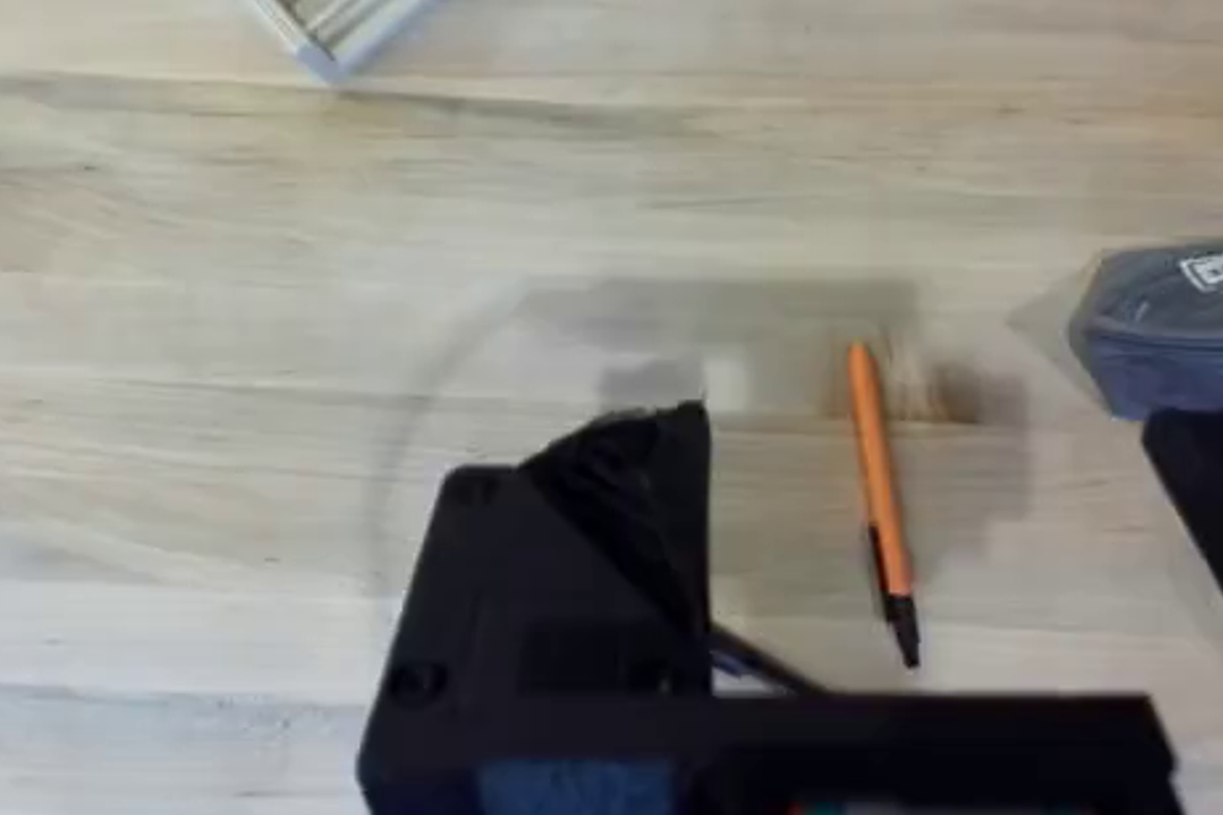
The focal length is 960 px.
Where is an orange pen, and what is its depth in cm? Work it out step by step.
Pixel: (888, 543)
Endpoints: (853, 342), (907, 666)
Apparent span = √((907 - 853)² + (666 - 342)²) = 328 px
Actual span ≈ 14.7 cm
Distance from the camera = focal length · actual span / apparent span = 960 · 14.7 / 328 = 43.0 cm
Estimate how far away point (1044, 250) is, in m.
0.444
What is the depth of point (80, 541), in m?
0.431
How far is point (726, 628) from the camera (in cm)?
43.4
